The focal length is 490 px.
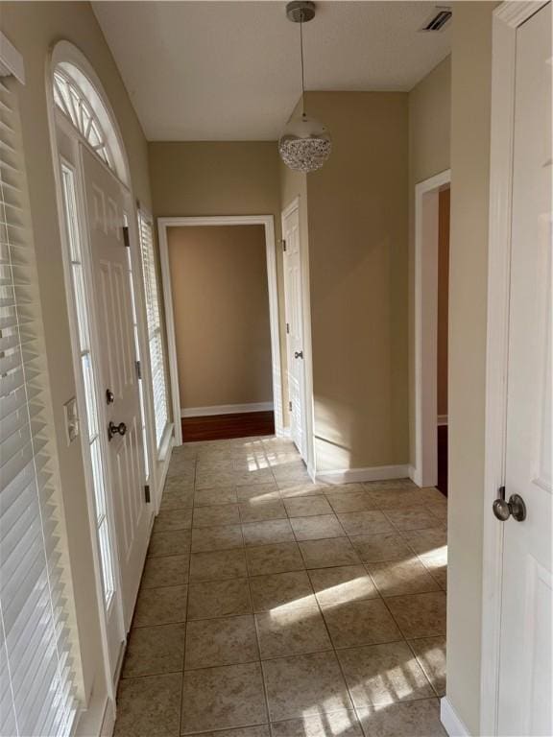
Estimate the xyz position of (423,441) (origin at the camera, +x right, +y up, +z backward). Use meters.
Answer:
(1.07, -0.53, -3.53)

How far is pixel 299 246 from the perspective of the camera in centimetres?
374

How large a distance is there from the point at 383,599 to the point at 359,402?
1533 millimetres

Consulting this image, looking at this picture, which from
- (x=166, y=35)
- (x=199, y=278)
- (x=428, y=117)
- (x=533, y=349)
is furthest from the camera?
(x=199, y=278)

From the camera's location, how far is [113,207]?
8.04 ft

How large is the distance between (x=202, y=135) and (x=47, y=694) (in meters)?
4.03

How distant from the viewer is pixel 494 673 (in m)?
1.37

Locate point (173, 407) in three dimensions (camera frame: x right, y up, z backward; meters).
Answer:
(-1.00, -0.38, -4.73)

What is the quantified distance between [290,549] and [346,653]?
0.84 metres

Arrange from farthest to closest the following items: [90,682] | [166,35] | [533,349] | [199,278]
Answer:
[199,278] → [166,35] → [90,682] → [533,349]

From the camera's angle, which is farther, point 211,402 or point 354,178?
point 211,402

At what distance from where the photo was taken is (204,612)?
231 centimetres

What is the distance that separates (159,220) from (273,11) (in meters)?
2.36

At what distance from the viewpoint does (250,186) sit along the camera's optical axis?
175 inches

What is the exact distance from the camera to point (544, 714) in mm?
1155

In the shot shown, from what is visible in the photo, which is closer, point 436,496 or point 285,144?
point 285,144

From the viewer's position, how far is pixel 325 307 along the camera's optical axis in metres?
3.47

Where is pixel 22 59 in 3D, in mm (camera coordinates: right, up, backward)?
(-640, 780, -1230)

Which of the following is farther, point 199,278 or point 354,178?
point 199,278

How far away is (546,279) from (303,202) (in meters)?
2.56

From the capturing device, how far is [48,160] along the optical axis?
4.66ft

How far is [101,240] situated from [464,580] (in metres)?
1.93

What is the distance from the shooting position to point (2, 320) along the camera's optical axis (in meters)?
1.09
